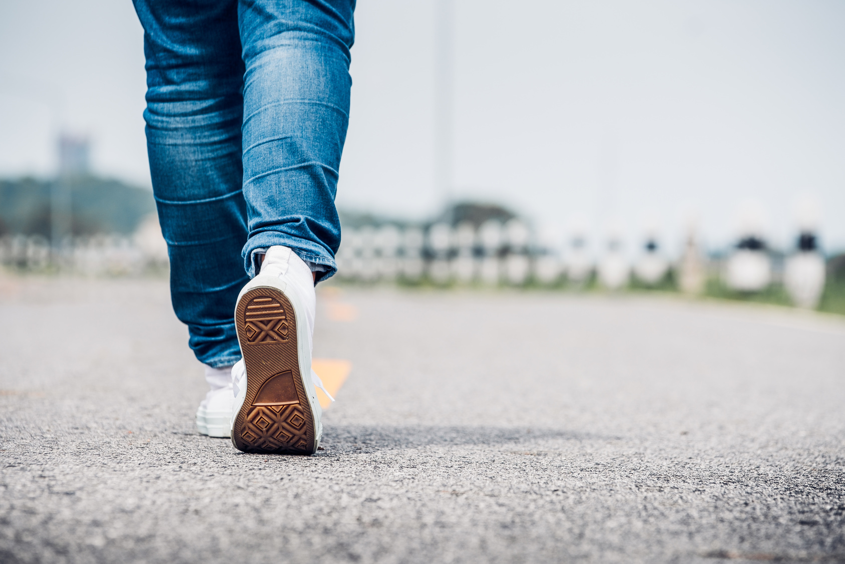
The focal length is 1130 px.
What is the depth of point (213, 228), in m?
1.534
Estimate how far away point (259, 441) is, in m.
1.338
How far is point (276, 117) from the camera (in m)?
1.361
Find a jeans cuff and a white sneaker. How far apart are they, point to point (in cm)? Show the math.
Jeans cuff: pixel (297, 246), depth ~ 132.6 cm
White sneaker: pixel (276, 359), depth ~ 130.4 cm
Gap in the image plane ~ 13.3 cm
Depth gap = 132.6 - 130.4 = 2.2 cm
Total distance = sqrt(gap in the image plane**2 + depth gap**2) = sqrt(13.3**2 + 2.2**2) = 13.5 cm
